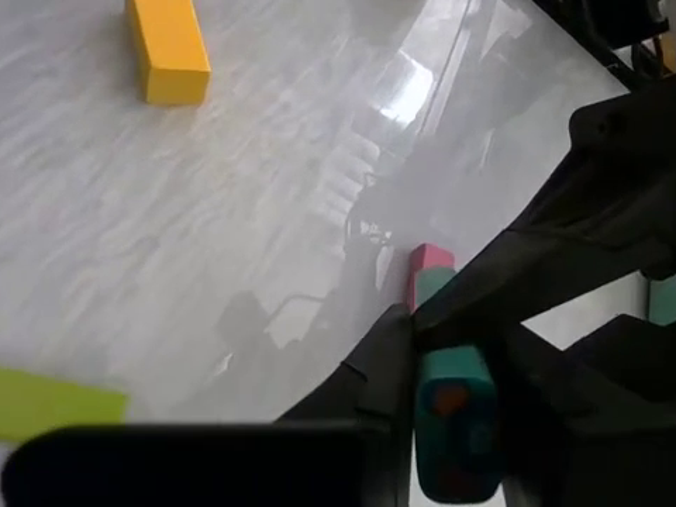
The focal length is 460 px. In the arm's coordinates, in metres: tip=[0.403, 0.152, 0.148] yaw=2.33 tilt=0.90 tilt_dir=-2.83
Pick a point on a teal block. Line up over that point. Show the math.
Teal block: at (451, 403)
Where the gripper would land: (438, 332)
Error right in the picture ≈ -0.014 m, after correcting for the viewing angle (in raw pixels, the point is right of the landing spot)
Error up in the picture ≈ -0.019 m
Picture right, in the arm's axes = (cos(yaw), sin(yaw)) = (cos(2.33), sin(2.33)) = (-0.688, 0.725)
Picture up, in the arm's axes = (-sin(yaw), cos(yaw)) = (-0.725, -0.688)
Move = error right * picture right + error up * picture up = -0.014 * (-0.688, 0.725) + (-0.019) * (-0.725, -0.688) = (0.023, 0.003) m
New position = tip + move = (0.403, 0.152) + (0.023, 0.003) = (0.426, 0.155) m
Length of the move = sqrt(0.023^2 + 0.003^2) = 0.023 m
Lined up before moving (within 0.02 m)? 0.023 >= 0.02, so no
